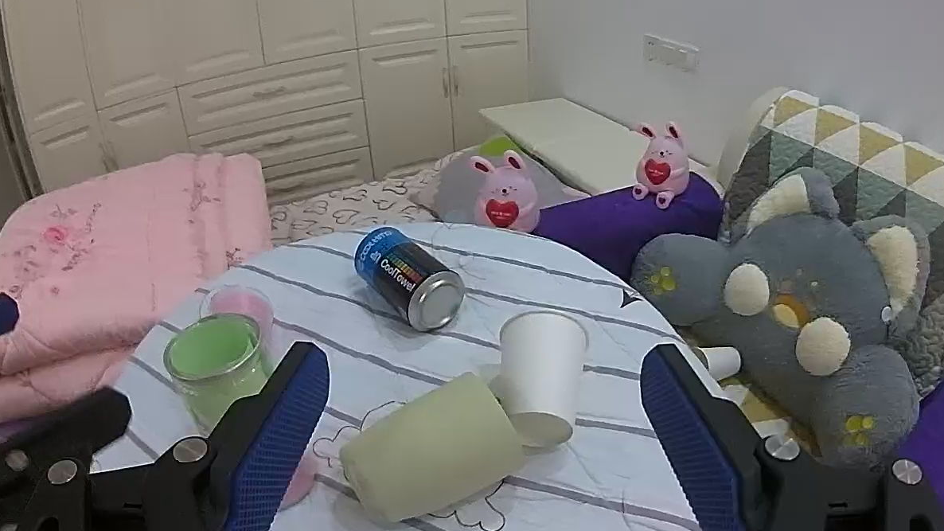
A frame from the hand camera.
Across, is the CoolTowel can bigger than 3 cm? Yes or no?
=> Yes.
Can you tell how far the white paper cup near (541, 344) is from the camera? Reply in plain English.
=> The white paper cup near (541, 344) is at a depth of 34.5 cm.
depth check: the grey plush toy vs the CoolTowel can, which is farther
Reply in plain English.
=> For the grey plush toy versus the CoolTowel can, the deeper object is the grey plush toy.
